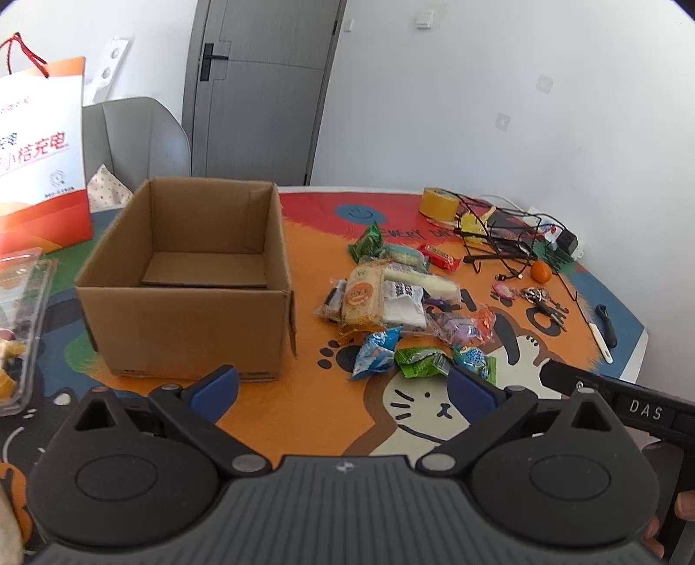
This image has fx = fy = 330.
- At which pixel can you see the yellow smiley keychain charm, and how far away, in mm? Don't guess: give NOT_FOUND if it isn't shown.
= NOT_FOUND
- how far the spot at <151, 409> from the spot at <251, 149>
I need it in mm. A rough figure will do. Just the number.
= 2047
